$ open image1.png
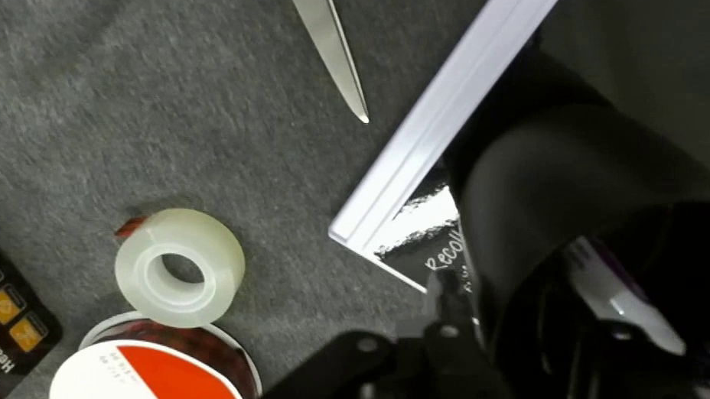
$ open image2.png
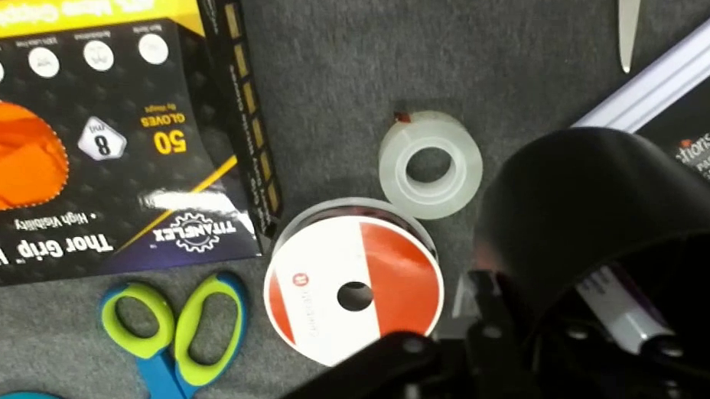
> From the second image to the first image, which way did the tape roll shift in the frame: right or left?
left
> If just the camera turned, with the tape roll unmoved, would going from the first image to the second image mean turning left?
yes
